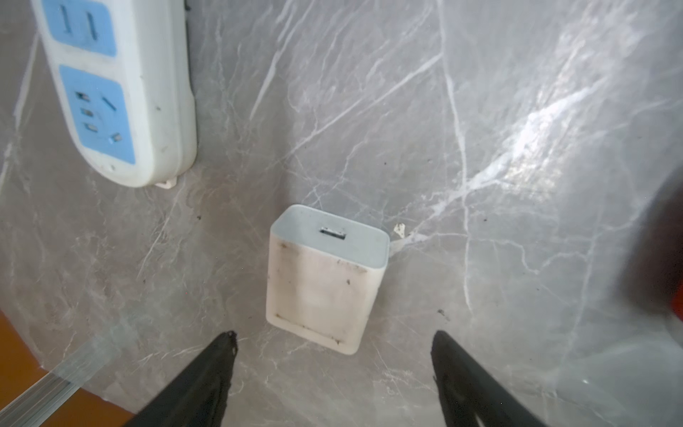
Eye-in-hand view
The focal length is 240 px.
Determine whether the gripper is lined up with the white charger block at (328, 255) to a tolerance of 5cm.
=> Yes
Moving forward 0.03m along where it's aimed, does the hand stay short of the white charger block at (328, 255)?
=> No
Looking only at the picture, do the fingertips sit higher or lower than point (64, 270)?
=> Lower
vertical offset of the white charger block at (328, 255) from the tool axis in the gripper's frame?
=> 2.7cm up
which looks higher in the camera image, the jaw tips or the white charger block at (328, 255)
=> The white charger block at (328, 255)
